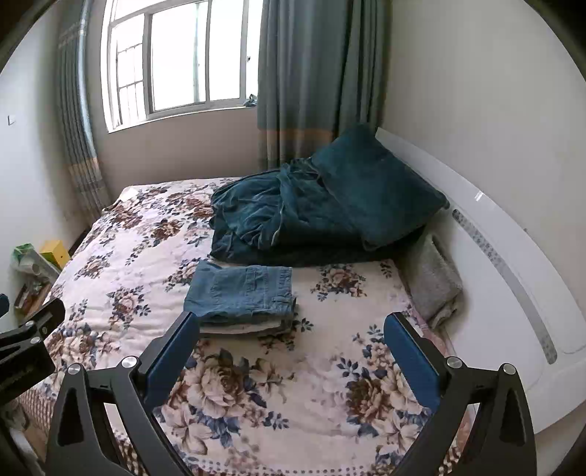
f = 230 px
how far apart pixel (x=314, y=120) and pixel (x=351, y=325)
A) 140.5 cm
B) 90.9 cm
A
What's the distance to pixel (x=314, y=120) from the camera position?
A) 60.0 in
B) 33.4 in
A
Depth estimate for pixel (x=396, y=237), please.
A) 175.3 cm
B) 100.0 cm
B
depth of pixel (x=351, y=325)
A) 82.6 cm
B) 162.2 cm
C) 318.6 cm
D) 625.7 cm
A
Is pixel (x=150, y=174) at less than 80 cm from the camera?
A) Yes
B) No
B
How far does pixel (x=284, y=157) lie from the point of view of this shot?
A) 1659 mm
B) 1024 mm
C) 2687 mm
A
